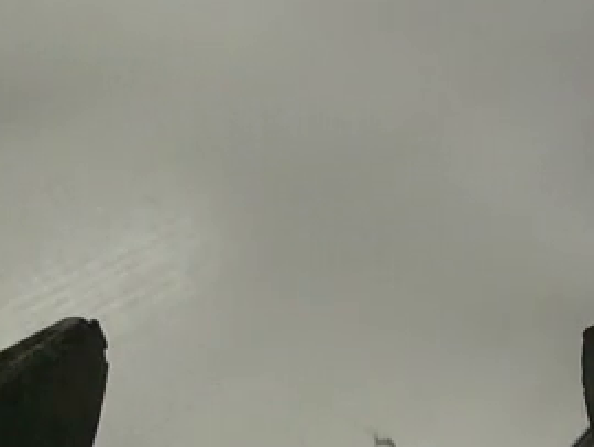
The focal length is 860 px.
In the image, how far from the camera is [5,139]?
1.217 ft

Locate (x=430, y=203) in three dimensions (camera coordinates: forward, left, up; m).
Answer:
(0.486, -0.076, 0.011)

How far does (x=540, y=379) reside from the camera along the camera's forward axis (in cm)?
47.9

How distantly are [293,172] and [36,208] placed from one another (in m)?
0.132

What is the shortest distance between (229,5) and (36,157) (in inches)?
5.70

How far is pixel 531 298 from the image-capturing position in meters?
0.499

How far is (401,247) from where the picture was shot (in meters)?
0.462

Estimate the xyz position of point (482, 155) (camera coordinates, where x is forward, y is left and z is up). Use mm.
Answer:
(524, -115, 42)

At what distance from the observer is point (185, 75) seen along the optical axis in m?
0.431

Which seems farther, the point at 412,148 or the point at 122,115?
the point at 412,148

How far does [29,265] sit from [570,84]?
16.00 inches

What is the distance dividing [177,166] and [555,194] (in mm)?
262

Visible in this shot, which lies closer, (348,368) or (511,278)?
(348,368)

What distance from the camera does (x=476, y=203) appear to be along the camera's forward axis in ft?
1.658

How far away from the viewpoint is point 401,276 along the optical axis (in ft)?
1.491

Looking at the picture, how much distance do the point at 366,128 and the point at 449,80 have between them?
85mm

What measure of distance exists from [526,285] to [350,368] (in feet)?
0.468

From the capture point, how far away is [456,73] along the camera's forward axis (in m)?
0.538

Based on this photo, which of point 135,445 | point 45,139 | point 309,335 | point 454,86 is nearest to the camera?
point 135,445

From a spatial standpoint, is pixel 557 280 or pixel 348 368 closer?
pixel 348 368

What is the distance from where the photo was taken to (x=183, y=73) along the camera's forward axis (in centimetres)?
43.1

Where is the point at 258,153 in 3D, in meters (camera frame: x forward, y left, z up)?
(0.436, 0.019, 0.035)

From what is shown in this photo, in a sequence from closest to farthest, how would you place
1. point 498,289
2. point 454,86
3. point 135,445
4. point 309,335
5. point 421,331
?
point 135,445 < point 309,335 < point 421,331 < point 498,289 < point 454,86
